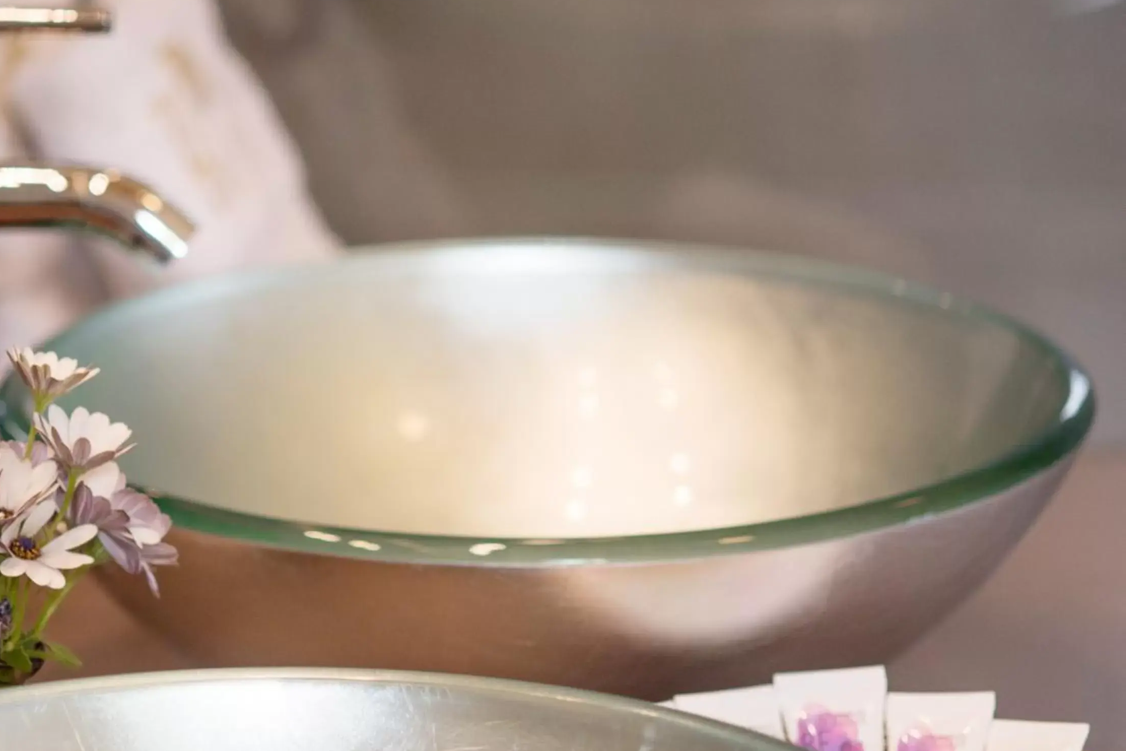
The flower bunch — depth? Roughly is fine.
The flower bunch appears at a camera distance of 0.84 meters.

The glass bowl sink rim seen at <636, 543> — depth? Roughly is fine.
The glass bowl sink rim seen at <636, 543> appears at a camera distance of 0.91 meters.

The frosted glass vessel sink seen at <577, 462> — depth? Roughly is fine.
The frosted glass vessel sink seen at <577, 462> appears at a camera distance of 1.24 meters.

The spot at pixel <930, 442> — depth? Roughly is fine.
The spot at pixel <930, 442> appears at a camera distance of 1.17 meters.

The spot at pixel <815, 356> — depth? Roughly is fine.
The spot at pixel <815, 356> appears at a camera distance of 1.23 meters.

